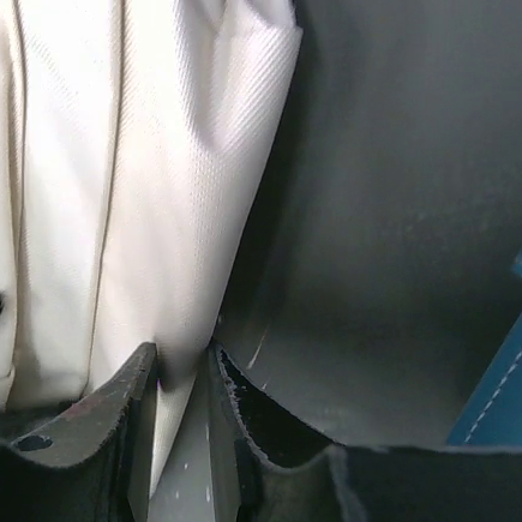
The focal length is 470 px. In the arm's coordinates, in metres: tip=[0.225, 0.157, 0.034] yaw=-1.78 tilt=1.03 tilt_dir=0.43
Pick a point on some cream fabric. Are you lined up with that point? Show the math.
Cream fabric: at (57, 151)
Spot straight below the gripper: (182, 350)
Gap right in the picture ≈ -0.033 m
Gap up in the picture ≈ 0.063 m
Picture right, in the arm's axes = (cos(yaw), sin(yaw)) = (cos(-1.78), sin(-1.78)) = (-0.208, -0.978)
Picture up, in the arm's axes = (-sin(yaw), cos(yaw)) = (0.978, -0.208)
Move = gap right * picture right + gap up * picture up = -0.033 * (-0.208, -0.978) + 0.063 * (0.978, -0.208) = (0.068, 0.019) m
Target = tip + move = (0.225, 0.157) + (0.068, 0.019) = (0.293, 0.176) m
Distance to move = sqrt(0.068^2 + 0.019^2) = 0.071 m
Lined up (within 0.02 m)? 0.071 >= 0.02, so no
